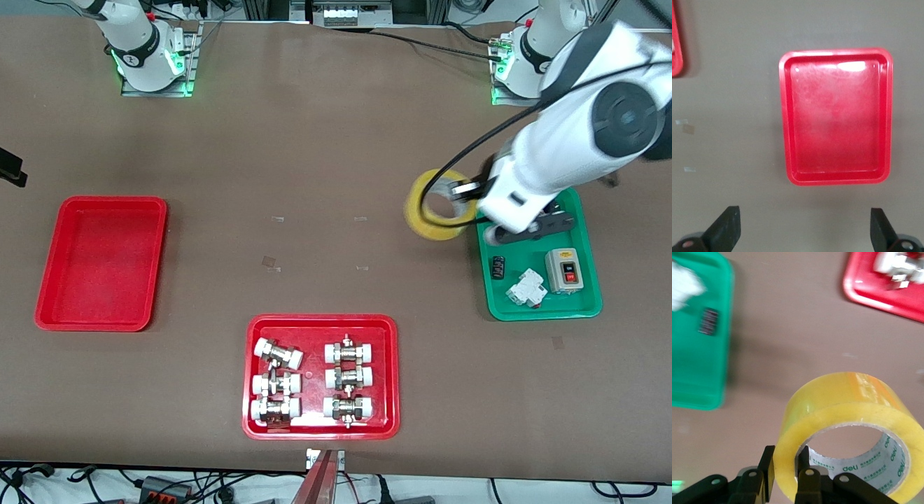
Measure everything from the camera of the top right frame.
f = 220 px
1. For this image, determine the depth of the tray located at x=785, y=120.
It's about 53.9 cm away.
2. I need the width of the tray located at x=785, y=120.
Probably around 26.7 cm.
